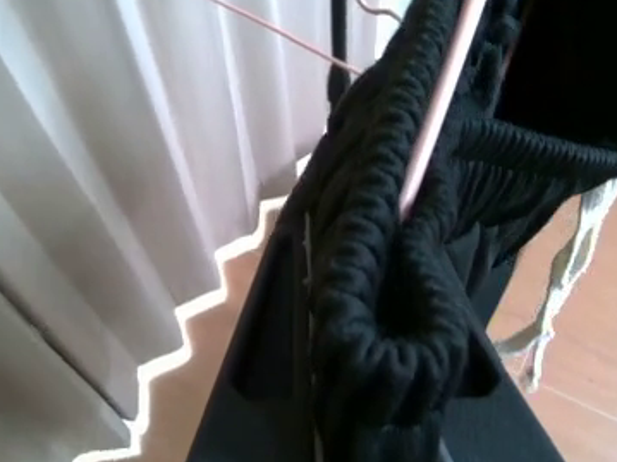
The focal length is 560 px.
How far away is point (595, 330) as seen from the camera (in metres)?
1.466

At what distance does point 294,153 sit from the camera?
1.400m

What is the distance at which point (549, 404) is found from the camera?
1.340 meters

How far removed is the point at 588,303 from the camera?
1.522 m

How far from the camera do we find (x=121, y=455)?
1.256m

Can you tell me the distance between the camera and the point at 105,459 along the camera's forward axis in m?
1.252
